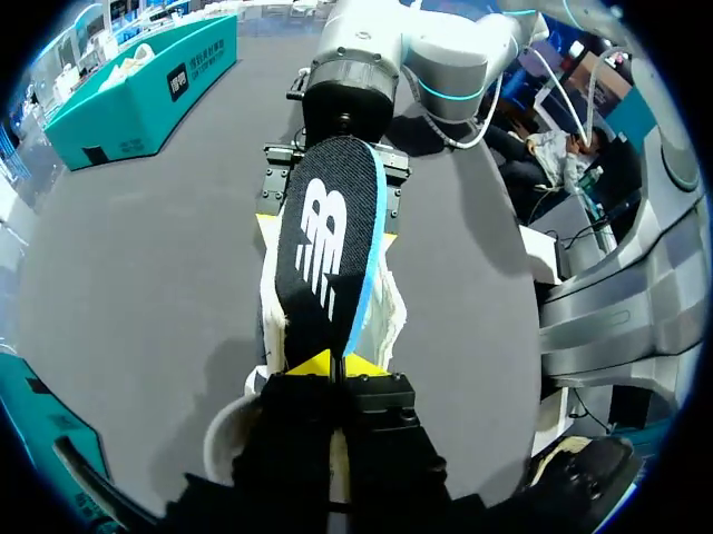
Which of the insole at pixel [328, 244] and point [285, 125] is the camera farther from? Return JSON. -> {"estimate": "point [285, 125]"}
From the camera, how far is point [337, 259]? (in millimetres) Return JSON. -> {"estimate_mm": 107}
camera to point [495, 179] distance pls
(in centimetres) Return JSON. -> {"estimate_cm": 37.1}
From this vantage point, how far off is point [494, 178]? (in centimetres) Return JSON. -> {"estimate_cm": 37.1}
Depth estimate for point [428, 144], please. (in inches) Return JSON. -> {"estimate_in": 14.0}
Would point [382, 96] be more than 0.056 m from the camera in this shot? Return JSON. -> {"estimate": true}
